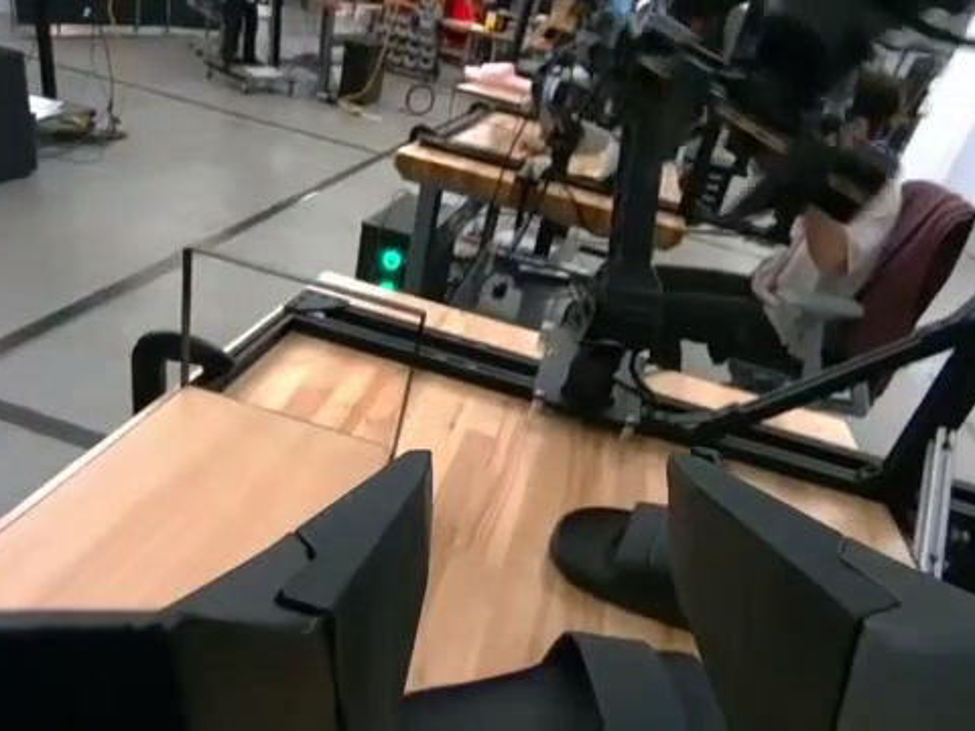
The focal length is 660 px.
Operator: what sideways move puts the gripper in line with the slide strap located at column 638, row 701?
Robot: The arm's lateral step to align the jaws with the slide strap located at column 638, row 701 is 2.9 inches right.
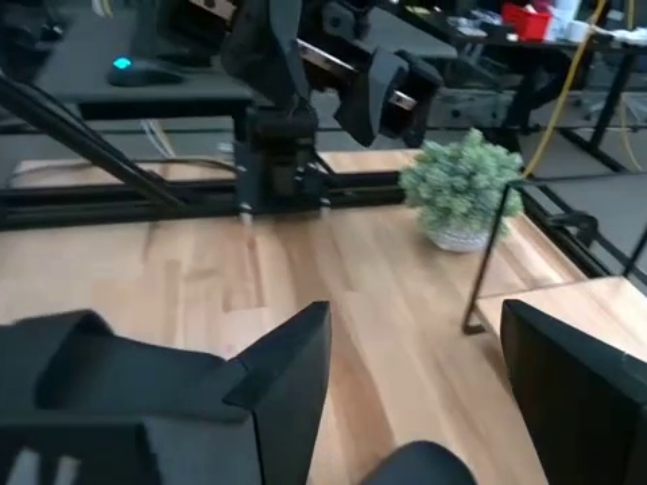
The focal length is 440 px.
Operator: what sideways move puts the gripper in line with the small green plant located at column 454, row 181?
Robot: The arm's lateral step to align the jaws with the small green plant located at column 454, row 181 is 2.9 inches right.
